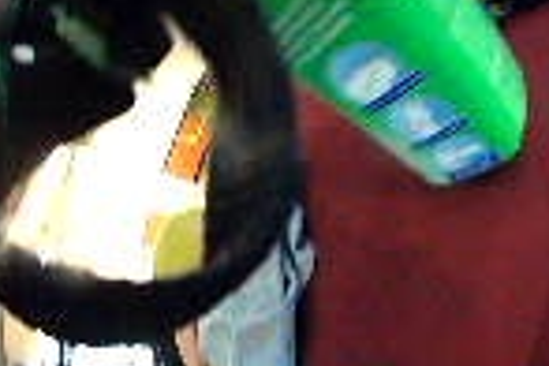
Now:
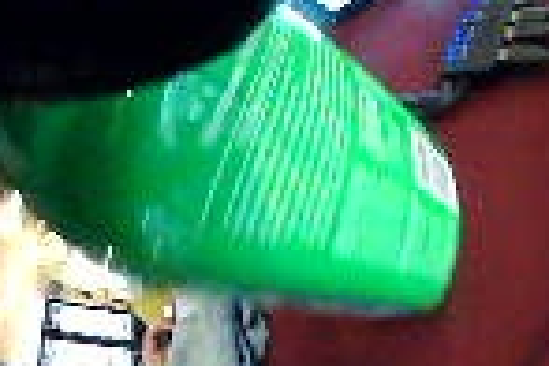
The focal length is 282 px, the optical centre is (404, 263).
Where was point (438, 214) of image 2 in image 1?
[507, 77]
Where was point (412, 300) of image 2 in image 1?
[492, 145]
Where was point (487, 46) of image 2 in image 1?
out of view
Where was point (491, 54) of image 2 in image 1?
out of view
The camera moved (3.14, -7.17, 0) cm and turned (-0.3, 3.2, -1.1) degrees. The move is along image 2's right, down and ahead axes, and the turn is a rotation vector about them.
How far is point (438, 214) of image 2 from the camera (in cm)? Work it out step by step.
Match in image 1: (507, 77)
Lens distortion: too large to triangulate
Depth by eye ≈ 12.2 cm
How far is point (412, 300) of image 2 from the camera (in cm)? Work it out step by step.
Match in image 1: (492, 145)
Lens distortion: too large to triangulate
Depth by eye ≈ 12.4 cm
